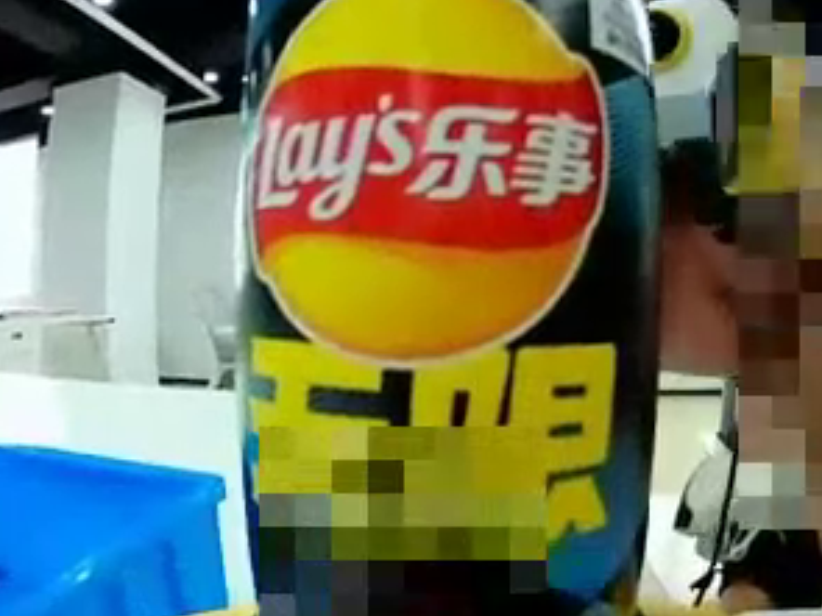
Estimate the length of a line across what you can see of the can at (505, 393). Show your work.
Actual size ≈ 5.0 cm
Edge pixels: (241, 393), (653, 393)
Size in pixels = 653 - 241 = 412 px
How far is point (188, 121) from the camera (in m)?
4.701
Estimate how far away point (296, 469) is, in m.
0.063
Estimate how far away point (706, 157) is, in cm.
18.7
